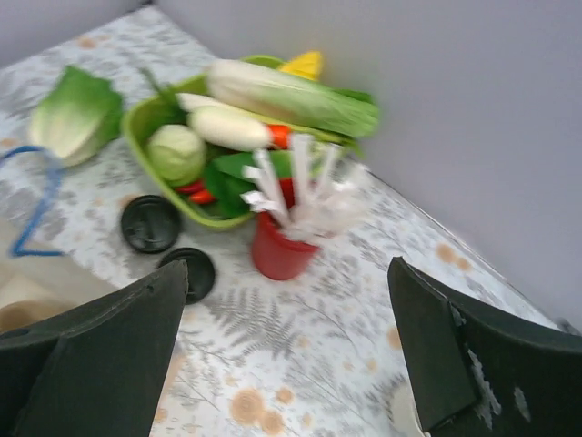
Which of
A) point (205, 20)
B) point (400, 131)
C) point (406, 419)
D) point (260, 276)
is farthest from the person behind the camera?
point (205, 20)

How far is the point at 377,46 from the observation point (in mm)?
571

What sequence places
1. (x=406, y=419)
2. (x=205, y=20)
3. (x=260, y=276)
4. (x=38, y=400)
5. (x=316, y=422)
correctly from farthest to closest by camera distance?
(x=205, y=20)
(x=260, y=276)
(x=316, y=422)
(x=406, y=419)
(x=38, y=400)

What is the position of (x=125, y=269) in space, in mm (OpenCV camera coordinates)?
(-254, 73, 546)

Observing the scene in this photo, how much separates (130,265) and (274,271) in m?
0.223

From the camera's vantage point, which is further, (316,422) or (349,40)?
(349,40)

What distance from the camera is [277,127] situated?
59.7cm

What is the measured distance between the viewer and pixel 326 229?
0.424 m

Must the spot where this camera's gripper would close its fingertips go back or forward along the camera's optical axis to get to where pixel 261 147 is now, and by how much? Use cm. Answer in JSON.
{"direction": "forward", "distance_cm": 40.0}

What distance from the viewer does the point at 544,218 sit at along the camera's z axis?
57.4 centimetres

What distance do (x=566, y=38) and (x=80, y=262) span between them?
71.1cm

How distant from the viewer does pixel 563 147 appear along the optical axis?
492 mm

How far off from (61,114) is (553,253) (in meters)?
0.830

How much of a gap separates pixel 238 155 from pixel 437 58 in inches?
12.94

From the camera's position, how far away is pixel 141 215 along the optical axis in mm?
560

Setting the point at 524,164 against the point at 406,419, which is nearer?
the point at 406,419

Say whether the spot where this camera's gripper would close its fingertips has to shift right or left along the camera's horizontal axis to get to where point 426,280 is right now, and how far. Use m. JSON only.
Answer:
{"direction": "right", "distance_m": 0.046}

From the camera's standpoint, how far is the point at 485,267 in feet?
2.273

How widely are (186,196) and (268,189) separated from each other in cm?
16.5

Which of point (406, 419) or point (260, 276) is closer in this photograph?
point (406, 419)

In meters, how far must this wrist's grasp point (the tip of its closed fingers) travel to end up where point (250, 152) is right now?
0.430

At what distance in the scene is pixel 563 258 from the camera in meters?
0.599

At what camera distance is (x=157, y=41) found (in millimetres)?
773

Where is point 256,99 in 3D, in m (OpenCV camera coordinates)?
(-0.057, -0.203, 0.591)

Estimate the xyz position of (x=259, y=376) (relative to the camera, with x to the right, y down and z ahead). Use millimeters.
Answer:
(-46, 225, 520)

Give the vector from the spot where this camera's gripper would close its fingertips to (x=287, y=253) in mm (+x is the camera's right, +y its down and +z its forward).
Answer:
(-3, 23, 339)

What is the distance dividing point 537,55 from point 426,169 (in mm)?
251
